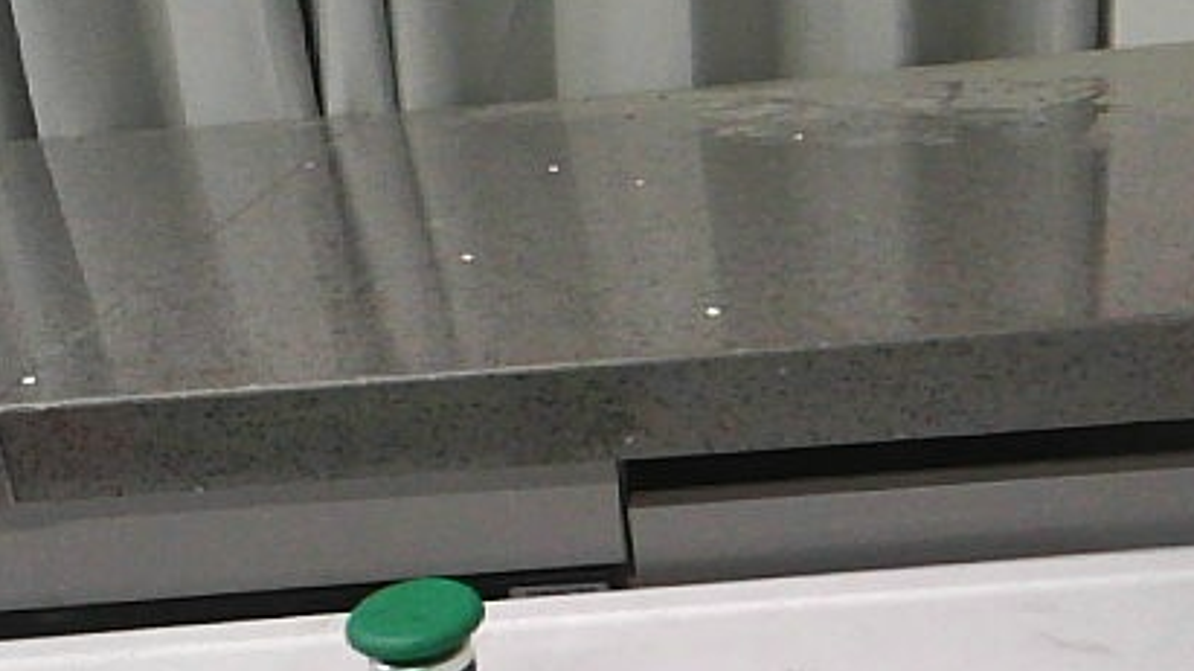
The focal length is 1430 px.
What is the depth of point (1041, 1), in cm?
110.1
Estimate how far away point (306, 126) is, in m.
1.071
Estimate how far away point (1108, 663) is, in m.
0.484
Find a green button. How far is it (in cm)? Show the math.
Pixel: (411, 625)
Edge pixels: (350, 621), (480, 621)
Apparent span = 480 − 350 = 130 px
True span ≈ 3.7 cm
Distance from the camera = focal length × true span / apparent span = 1430 × 3.7 / 130 = 40.7 cm
